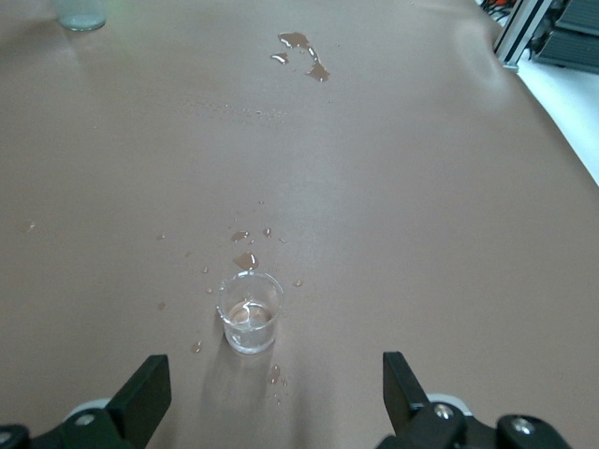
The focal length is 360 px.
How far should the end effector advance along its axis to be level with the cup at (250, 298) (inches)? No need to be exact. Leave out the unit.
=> 7
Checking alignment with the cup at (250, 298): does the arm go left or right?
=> left
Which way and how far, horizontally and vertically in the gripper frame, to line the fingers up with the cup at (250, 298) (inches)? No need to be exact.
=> 1 to the left / 1 down
